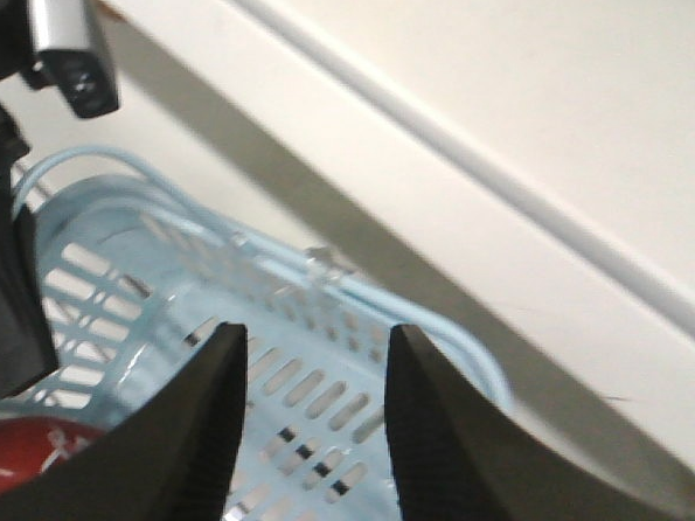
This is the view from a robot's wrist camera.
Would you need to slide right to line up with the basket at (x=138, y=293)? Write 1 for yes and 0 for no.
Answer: 0
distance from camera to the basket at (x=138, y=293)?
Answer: 42.2 cm
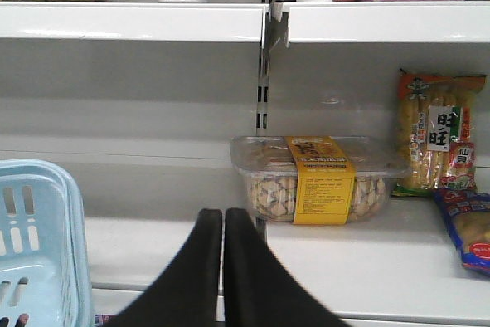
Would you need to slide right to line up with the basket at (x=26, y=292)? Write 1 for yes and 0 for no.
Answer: 0
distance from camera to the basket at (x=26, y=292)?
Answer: 38.9 cm
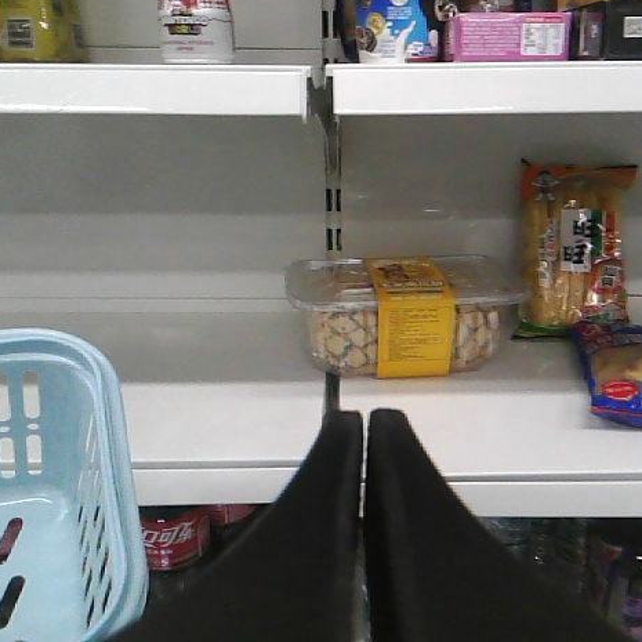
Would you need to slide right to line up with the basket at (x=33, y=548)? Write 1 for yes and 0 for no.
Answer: 0
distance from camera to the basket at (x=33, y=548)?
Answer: 40.9 cm
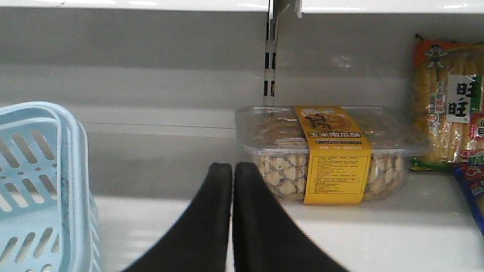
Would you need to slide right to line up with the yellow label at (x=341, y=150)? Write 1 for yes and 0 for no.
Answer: 1
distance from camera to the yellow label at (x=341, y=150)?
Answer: 47.1 cm
